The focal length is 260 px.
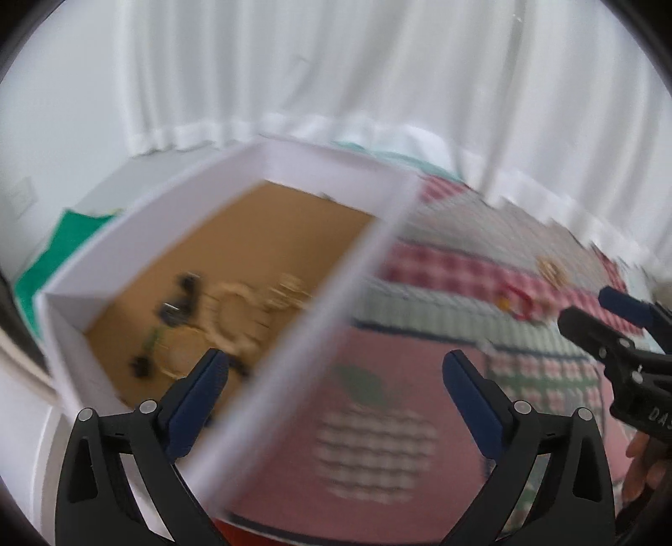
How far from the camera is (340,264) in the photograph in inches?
13.31

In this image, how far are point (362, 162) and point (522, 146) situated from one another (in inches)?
15.51

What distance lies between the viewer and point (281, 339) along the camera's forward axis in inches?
10.29

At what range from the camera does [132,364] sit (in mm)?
217

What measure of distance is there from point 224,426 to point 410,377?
0.618 feet

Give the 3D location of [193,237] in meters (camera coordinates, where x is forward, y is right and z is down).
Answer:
(0.355, -0.216, -0.062)

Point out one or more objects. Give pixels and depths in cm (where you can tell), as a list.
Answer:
- patchwork quilt [378,420]: 21.3 cm
- white box [294,332]

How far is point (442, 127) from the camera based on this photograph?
0.515 m

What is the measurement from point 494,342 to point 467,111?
1.631 ft

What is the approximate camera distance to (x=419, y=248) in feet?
1.230

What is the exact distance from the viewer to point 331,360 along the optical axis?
0.830 ft

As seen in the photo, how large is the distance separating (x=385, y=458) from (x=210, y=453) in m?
0.154

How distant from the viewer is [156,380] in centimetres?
21.2

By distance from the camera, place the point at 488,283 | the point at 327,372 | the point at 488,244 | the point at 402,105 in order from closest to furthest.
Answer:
the point at 327,372 → the point at 488,283 → the point at 488,244 → the point at 402,105

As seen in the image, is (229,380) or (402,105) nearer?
(229,380)

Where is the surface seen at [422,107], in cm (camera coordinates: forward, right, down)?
(49.9, 21.4, -40.9)

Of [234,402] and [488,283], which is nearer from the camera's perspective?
[234,402]

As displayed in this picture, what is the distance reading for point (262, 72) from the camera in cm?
47.2
